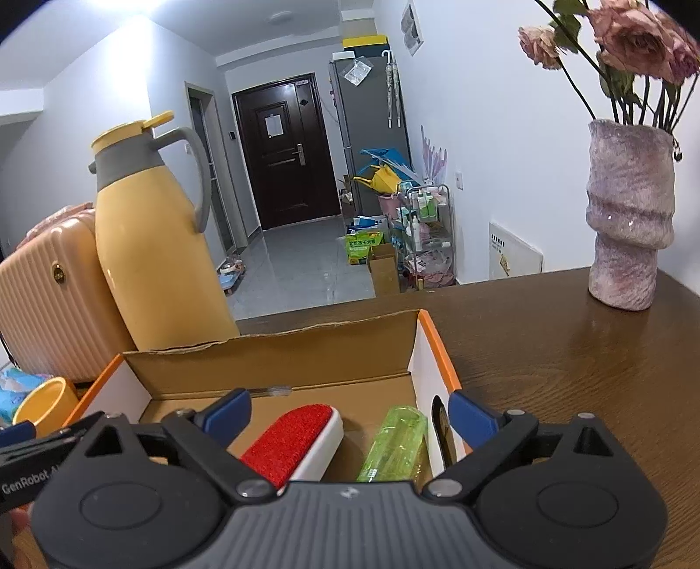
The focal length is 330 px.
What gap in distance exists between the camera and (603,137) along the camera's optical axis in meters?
0.250

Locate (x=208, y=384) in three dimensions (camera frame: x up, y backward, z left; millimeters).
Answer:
(-72, -314, 149)

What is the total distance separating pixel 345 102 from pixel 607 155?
263.3 centimetres

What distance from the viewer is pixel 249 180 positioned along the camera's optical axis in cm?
412.5

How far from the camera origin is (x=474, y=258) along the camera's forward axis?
157.2 cm

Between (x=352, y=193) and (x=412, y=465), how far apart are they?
3.028 meters

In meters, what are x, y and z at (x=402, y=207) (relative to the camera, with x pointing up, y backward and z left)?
(0.712, -2.039, -0.335)

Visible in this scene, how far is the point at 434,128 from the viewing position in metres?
1.711

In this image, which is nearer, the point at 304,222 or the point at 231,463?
the point at 231,463

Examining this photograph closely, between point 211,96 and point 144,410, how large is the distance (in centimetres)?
409.8

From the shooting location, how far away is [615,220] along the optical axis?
0.280m

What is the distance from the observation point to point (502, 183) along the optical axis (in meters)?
1.076

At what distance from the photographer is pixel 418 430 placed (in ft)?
0.716

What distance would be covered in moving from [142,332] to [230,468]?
351mm

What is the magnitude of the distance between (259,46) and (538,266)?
4356 mm

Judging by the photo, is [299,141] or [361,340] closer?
[361,340]

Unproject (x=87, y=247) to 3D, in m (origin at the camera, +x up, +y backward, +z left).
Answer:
(0.084, -0.295, 0.323)

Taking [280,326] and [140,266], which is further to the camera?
[280,326]

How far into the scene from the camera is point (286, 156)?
3990 mm

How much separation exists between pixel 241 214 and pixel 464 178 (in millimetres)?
3101

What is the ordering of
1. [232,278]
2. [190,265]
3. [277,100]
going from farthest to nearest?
1. [277,100]
2. [232,278]
3. [190,265]

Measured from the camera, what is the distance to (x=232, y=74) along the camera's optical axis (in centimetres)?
335.2

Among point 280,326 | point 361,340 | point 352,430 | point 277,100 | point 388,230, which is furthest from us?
point 277,100
